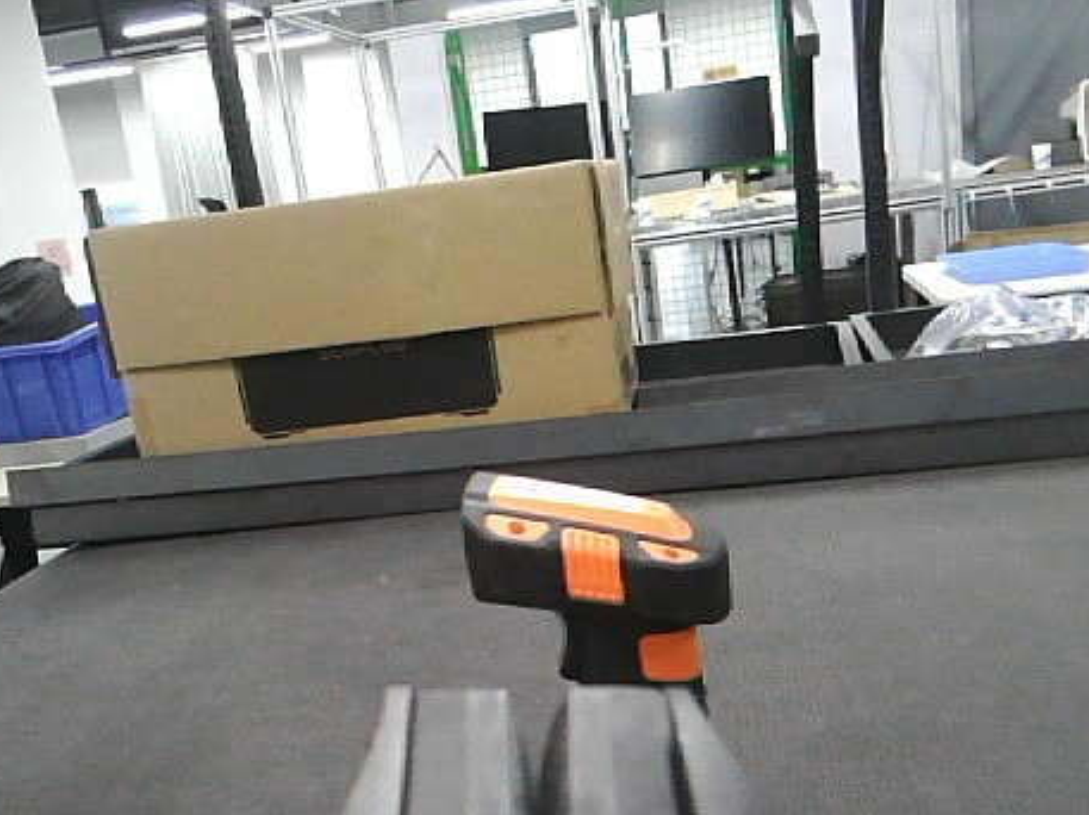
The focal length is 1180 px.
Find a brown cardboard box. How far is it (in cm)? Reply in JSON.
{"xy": [444, 303], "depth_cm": 108.1}
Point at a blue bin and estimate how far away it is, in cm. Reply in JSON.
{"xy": [29, 392], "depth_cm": 189.0}
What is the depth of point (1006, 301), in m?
1.758
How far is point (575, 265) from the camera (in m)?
1.058
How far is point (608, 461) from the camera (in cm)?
105.9
